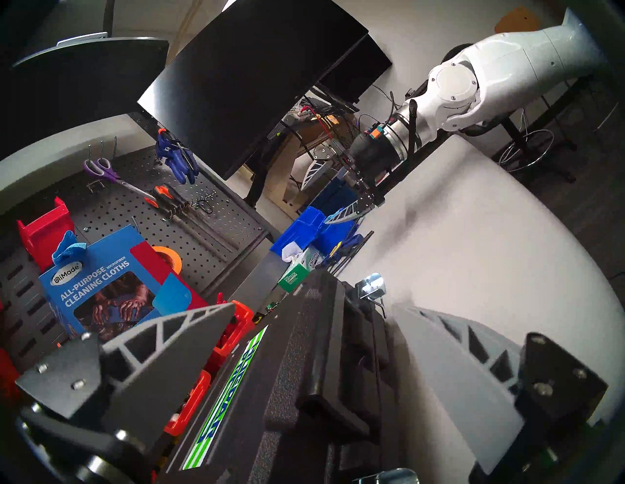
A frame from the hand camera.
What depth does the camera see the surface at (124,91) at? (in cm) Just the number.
66.3

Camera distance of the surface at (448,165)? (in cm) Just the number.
48.3

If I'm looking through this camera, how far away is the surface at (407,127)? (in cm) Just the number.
35.0

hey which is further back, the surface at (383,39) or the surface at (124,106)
surface at (383,39)

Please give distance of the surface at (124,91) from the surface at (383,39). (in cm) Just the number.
209.2

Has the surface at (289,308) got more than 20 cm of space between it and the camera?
Yep

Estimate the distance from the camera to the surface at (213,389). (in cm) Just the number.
25.2

